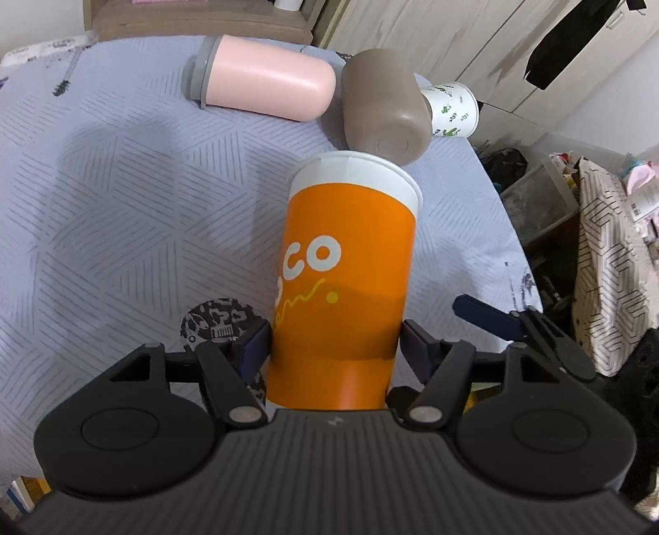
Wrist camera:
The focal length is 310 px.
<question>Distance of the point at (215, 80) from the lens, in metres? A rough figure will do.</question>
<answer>around 0.19 metres</answer>
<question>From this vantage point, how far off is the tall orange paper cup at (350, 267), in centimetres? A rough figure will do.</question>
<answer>around 13 centimetres</answer>
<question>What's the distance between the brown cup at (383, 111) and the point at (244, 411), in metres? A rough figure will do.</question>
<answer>around 0.22 metres</answer>
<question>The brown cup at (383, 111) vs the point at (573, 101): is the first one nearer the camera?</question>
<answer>yes</answer>
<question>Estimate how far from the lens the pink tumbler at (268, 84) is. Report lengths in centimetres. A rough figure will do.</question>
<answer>around 21 centimetres</answer>
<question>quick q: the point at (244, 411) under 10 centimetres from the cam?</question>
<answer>yes</answer>
